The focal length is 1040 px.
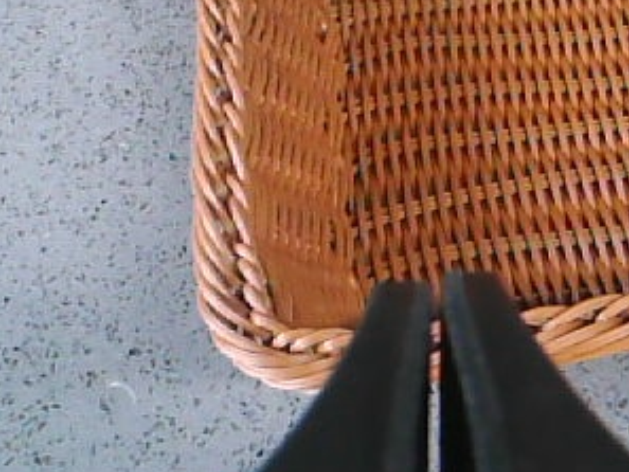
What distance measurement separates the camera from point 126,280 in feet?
1.146

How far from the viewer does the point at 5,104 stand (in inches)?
15.53

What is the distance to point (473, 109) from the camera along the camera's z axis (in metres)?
0.351

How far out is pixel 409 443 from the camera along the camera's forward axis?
8.3 centimetres

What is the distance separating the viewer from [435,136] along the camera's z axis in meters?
0.347

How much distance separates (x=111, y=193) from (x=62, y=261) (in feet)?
0.090

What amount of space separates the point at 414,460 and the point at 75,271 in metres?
0.284

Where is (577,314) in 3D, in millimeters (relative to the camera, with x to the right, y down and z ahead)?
(62, 19, 247)

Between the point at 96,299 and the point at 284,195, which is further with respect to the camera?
the point at 96,299

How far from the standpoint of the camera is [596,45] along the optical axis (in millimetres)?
359

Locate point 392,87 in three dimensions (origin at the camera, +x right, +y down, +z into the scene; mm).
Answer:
(27, -51, 360)

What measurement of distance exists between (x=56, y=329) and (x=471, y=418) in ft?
0.897

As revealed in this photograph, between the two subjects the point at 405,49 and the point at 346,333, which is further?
the point at 405,49

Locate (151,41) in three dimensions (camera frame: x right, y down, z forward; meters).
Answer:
(-0.062, -0.074, 0.401)

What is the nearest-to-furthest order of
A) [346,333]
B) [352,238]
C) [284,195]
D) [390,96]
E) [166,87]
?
1. [346,333]
2. [284,195]
3. [352,238]
4. [390,96]
5. [166,87]

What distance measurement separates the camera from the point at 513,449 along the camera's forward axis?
3.08 inches

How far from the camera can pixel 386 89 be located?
1.186ft

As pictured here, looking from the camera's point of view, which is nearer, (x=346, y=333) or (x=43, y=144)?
(x=346, y=333)

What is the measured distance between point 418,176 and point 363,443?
26.2cm

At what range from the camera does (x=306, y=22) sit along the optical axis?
35.9cm

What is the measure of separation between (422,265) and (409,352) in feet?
0.749

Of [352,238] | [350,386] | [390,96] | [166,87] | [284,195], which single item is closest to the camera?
[350,386]

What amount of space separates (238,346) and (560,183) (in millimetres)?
129
